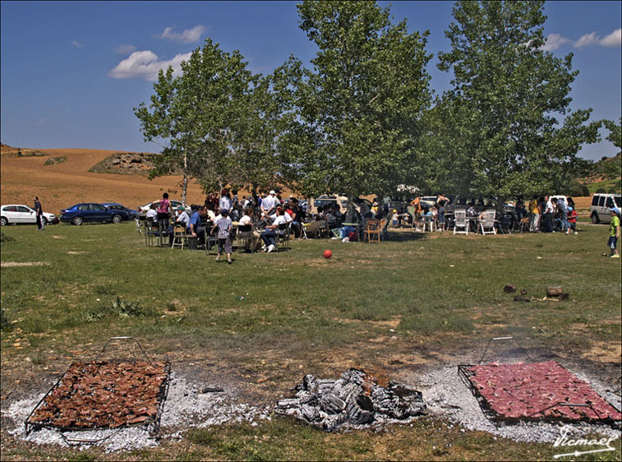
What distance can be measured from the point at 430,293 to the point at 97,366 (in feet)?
22.4

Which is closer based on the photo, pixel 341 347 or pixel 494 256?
pixel 341 347

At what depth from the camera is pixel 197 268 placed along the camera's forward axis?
15.2m

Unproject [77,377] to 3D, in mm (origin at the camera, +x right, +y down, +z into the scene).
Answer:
(-2592, 1629, 6578)

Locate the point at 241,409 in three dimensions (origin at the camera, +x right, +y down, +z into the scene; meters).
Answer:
(-0.70, 1.80, 5.98)

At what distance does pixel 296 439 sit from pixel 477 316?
17.5 ft

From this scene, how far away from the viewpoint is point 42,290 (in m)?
12.2

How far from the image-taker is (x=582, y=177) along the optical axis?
2922cm

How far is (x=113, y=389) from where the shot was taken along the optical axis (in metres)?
6.28

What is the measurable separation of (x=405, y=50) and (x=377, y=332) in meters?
18.0

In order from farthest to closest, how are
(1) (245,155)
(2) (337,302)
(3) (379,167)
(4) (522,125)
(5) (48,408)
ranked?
1. (1) (245,155)
2. (4) (522,125)
3. (3) (379,167)
4. (2) (337,302)
5. (5) (48,408)

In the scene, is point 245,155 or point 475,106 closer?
point 475,106

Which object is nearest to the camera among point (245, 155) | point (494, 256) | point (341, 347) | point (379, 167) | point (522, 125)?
point (341, 347)

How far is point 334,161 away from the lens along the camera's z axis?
74.3ft

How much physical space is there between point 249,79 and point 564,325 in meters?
32.8

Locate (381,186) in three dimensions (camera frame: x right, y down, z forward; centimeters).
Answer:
(276, -175, 2316)

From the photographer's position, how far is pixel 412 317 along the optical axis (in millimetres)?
9641

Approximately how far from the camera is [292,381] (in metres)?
6.69

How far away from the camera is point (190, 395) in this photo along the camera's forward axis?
631 cm

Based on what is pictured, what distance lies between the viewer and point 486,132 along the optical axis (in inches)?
1093

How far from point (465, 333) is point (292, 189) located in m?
20.4

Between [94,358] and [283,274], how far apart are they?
23.0 ft

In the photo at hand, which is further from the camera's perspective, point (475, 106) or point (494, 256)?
point (475, 106)
